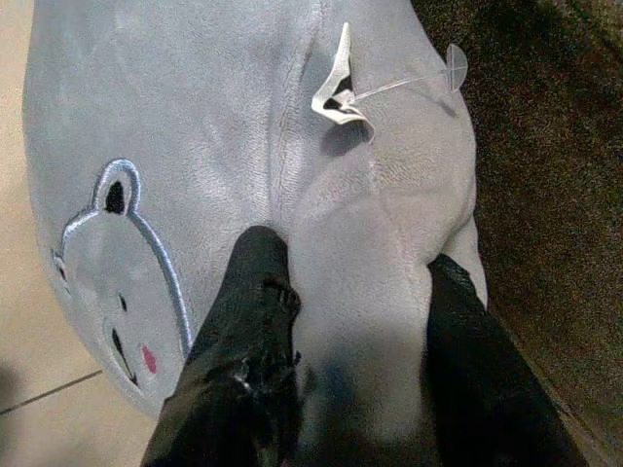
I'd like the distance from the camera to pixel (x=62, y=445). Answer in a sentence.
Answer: Pixel (x=62, y=445) is at a depth of 37 cm.
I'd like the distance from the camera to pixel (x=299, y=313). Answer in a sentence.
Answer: Pixel (x=299, y=313) is at a depth of 7 cm.
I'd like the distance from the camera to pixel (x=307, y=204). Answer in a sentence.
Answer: Pixel (x=307, y=204) is at a depth of 9 cm.
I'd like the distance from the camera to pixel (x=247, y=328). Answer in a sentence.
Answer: Pixel (x=247, y=328) is at a depth of 6 cm.
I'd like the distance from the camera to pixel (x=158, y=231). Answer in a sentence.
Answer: Pixel (x=158, y=231) is at a depth of 11 cm.
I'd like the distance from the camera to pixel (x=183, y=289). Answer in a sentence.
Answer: Pixel (x=183, y=289) is at a depth of 11 cm.
